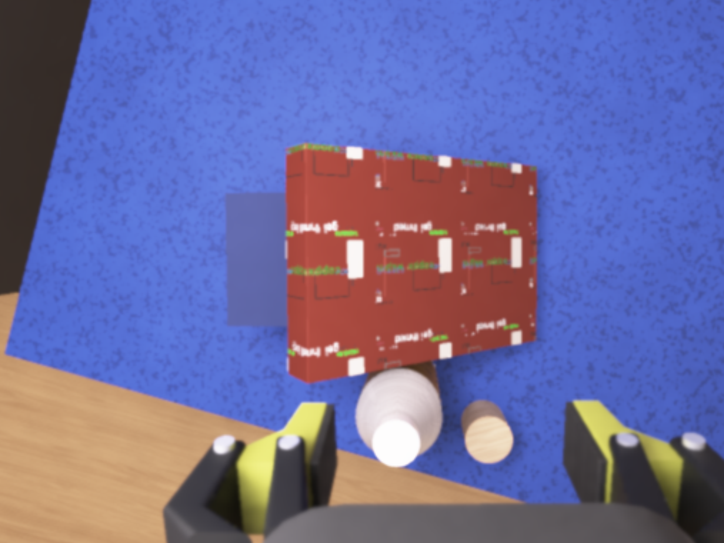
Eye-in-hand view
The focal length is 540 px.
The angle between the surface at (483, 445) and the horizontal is 0 deg.
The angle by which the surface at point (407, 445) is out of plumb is 90 deg.
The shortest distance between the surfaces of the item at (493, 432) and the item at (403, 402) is 3.5 cm.
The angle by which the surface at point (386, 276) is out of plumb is 52 deg.
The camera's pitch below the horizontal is 83 deg.
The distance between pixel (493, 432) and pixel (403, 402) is 13.1 cm.
